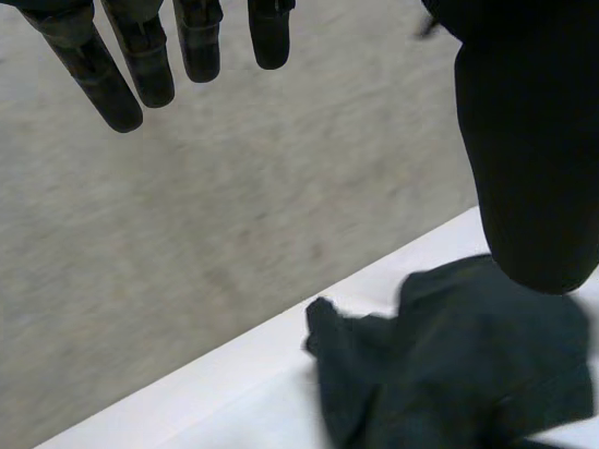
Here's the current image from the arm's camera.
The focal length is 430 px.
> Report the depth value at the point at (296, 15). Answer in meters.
0.715 meters
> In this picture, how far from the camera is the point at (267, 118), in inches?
27.6 inches
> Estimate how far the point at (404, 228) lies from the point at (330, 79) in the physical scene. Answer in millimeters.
317 millimeters
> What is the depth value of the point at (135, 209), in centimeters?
60.9 centimeters
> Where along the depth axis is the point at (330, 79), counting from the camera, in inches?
29.6 inches
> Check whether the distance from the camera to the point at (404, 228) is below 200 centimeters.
yes
